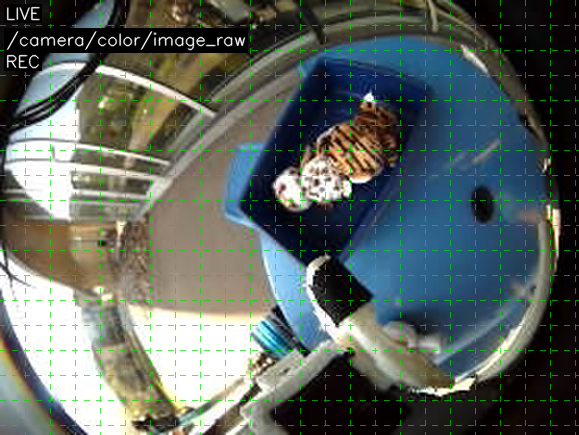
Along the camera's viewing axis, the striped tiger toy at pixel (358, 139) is 20 cm out.
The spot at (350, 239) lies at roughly 23 cm from the camera.
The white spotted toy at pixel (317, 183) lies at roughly 26 cm from the camera.
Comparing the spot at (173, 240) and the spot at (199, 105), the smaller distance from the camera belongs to the spot at (199, 105).
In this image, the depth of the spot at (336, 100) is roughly 31 cm.
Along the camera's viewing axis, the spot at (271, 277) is 39 cm out.
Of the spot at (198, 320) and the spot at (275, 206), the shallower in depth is the spot at (275, 206).
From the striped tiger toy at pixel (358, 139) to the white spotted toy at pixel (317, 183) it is 10 cm.
